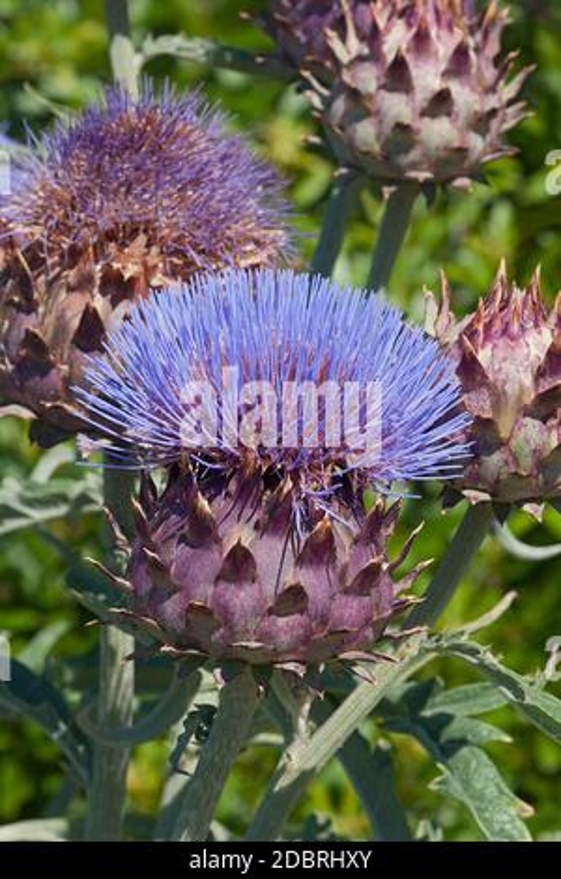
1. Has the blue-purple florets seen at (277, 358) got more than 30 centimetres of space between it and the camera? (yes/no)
Yes
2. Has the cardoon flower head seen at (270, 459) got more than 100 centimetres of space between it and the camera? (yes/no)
No
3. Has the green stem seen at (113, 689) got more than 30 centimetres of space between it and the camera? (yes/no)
Yes
